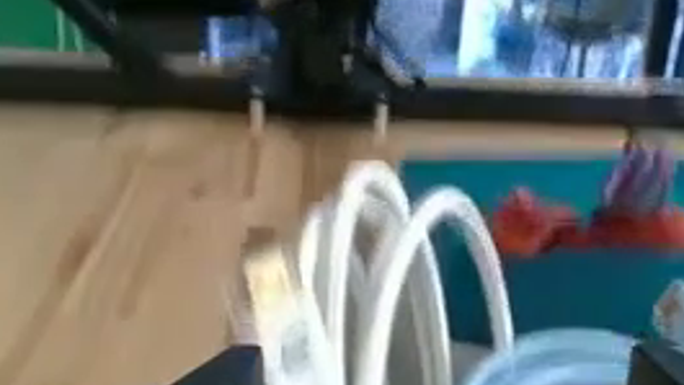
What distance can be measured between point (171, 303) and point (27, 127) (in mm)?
306

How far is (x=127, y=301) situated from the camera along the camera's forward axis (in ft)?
1.451

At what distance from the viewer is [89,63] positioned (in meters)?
0.789

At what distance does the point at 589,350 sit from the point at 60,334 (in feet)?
0.832

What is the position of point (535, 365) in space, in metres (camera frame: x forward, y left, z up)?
(0.292, -0.069, -0.062)

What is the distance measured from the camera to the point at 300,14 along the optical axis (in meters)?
0.655

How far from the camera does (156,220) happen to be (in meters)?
0.534

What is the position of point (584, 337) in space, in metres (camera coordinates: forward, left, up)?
(0.307, -0.091, -0.054)

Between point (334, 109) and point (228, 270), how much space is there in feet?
0.927

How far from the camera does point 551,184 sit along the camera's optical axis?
0.469 metres

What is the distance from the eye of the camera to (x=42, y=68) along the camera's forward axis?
2.492ft

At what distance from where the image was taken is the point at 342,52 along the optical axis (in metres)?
0.726

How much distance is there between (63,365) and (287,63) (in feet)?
1.373

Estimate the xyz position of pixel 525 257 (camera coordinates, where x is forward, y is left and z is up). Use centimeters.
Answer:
(36.7, -8.2, -2.9)

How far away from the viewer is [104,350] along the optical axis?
40.1cm

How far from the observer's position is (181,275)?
0.472 meters
